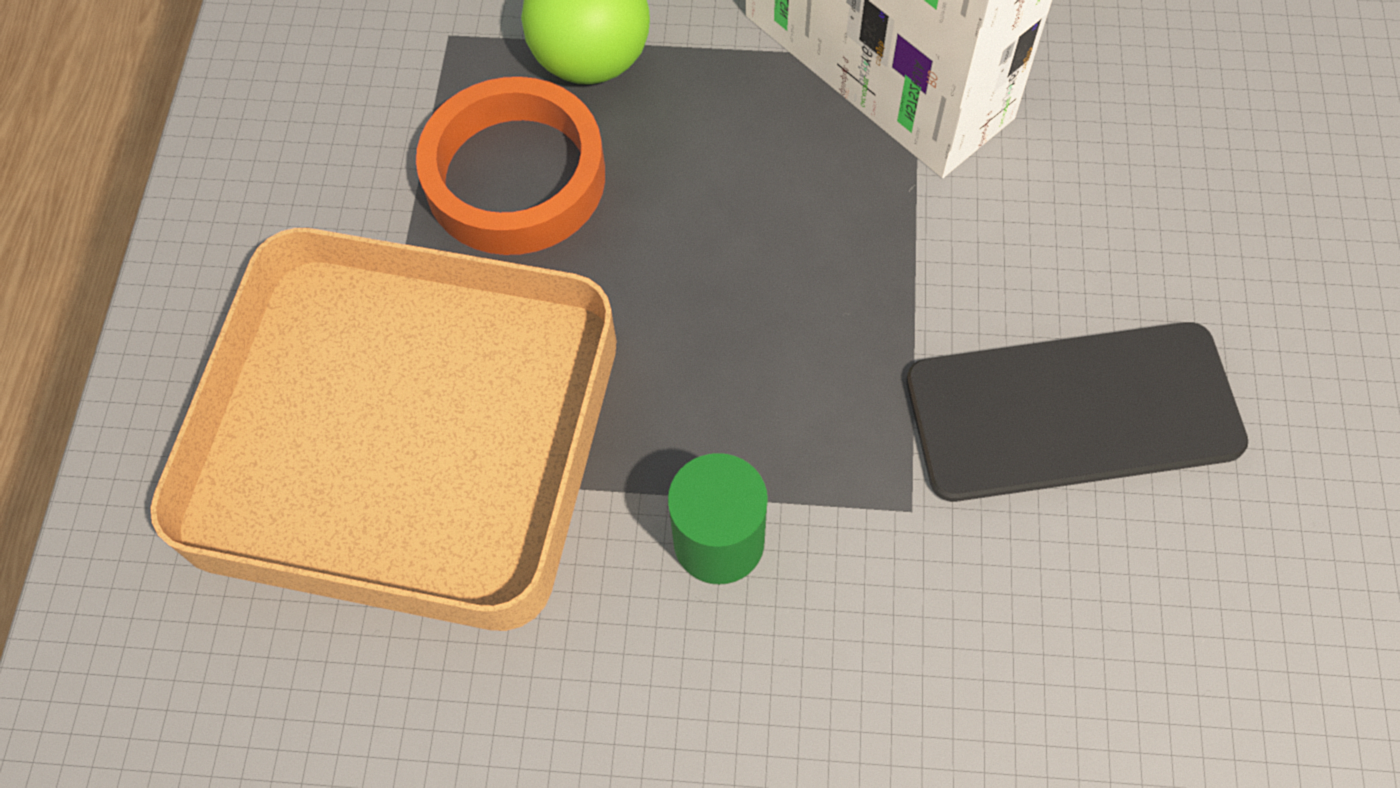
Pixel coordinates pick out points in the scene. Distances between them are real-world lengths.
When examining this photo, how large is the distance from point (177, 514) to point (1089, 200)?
1.590 feet

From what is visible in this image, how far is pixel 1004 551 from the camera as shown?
61.5cm

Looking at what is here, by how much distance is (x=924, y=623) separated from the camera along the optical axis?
60.2cm

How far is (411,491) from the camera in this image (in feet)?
2.071

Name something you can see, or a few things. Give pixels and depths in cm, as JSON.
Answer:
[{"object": "phone", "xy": [1074, 411], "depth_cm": 63.5}]

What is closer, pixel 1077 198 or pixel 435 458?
pixel 435 458

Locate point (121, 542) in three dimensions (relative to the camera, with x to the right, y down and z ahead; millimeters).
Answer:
(-275, 71, 627)

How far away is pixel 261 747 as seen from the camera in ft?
1.918

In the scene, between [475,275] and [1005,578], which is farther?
[475,275]

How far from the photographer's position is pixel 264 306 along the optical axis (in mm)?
673

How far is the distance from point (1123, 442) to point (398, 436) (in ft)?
1.145

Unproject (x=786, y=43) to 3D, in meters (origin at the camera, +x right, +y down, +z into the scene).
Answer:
(0.048, -0.196, 0.739)

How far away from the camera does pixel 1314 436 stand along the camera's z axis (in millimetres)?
636

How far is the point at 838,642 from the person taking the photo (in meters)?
0.599

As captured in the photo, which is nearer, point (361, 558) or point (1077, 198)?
point (361, 558)

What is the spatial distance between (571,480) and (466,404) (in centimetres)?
7.7

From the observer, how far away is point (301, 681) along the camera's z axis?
597 mm

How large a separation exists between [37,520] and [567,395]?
117.6 centimetres
